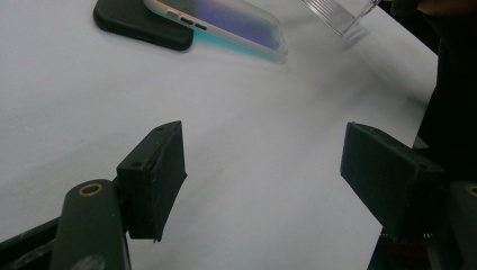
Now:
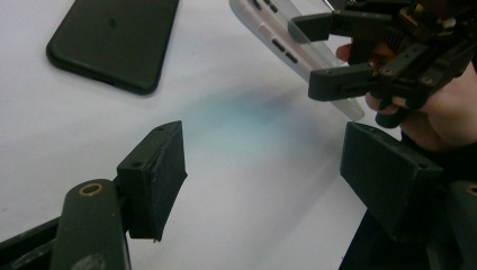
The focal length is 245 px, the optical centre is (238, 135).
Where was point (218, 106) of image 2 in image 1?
[250, 59]
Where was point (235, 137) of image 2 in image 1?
[271, 86]
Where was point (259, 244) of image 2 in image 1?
[311, 178]
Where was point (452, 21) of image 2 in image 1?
out of view
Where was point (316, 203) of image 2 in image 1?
hidden
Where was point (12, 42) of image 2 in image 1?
[65, 11]
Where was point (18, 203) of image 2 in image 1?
[92, 137]
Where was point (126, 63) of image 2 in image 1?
[163, 22]
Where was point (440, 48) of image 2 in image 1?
out of view
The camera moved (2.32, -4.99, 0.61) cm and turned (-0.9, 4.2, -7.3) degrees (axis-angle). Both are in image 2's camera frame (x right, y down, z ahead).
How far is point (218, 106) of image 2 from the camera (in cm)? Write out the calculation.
Match in image 1: (250, 59)
Lens distortion: small
With the camera's turn undone = (250, 59) rotated by (0.9, -4.2, 7.3) degrees = (242, 56)
Parallax in y = 56 - 106 = -50 px
Pixels from centre = 56 - 135 = -79 px
Depth = (focal length * move down - pixels from centre * move ahead) / parallax = (245 * (-4.99) - (-79) * 0.61) / (-50) = (-1222.55 - (-48.19)) / (-50) = -1174.36 / (-50) = 23.5 cm
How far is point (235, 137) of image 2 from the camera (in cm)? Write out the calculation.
Match in image 1: (271, 86)
Lens distortion: small
With the camera's turn undone = (271, 86) rotated by (0.9, -4.2, 7.3) degrees = (259, 86)
Parallax in y = 86 - 137 = -51 px
Pixels from centre = 86 - 135 = -49 px
Depth = (focal length * move down - pixels from centre * move ahead) / parallax = (245 * (-4.99) - (-49) * 0.61) / (-51) = (-1222.55 - (-29.89)) / (-51) = -1192.66 / (-51) = 23.4 cm
